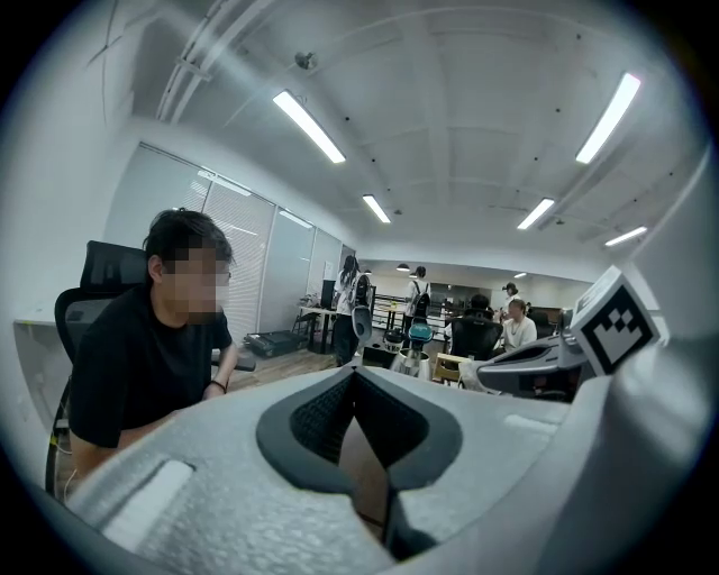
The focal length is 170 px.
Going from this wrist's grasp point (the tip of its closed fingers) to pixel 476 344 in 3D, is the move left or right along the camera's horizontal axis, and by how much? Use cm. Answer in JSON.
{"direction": "right", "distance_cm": 121.5}

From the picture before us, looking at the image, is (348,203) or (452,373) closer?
(452,373)

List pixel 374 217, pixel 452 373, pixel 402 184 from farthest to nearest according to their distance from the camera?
pixel 374 217, pixel 402 184, pixel 452 373

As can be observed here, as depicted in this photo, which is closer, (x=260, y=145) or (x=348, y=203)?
(x=260, y=145)

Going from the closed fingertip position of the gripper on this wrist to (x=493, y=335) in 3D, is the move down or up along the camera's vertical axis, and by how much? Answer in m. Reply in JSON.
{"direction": "down", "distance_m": 0.452}

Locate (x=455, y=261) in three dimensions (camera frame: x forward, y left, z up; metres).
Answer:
(4.156, -2.655, 0.639)

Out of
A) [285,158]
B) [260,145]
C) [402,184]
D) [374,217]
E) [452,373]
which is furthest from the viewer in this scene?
[374,217]

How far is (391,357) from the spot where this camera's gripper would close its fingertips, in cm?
73.3

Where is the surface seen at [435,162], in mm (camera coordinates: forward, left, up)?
(2791, -1581, 2468)

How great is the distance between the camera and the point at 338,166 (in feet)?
9.98

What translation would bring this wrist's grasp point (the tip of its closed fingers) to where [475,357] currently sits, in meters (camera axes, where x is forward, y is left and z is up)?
(1.343, -1.214, -0.696)

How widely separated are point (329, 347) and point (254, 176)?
3101mm

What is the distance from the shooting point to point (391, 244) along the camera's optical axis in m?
5.01

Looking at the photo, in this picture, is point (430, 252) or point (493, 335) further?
point (430, 252)

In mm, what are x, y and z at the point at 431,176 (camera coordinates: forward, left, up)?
(3230, -1681, 2415)

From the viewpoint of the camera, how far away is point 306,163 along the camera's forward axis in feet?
9.59

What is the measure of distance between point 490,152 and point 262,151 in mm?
3931

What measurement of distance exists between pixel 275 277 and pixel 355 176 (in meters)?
2.70

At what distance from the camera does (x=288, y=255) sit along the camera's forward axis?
2991 mm

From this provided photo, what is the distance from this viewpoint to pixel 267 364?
198.1 cm

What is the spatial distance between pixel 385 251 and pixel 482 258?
2.73 m

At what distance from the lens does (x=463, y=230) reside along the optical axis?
13.291 feet

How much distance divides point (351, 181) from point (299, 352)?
3688mm

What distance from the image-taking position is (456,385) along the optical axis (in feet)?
2.00

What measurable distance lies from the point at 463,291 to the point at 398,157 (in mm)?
4019

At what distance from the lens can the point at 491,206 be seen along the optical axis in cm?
336.9

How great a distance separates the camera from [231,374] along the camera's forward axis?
5.023ft
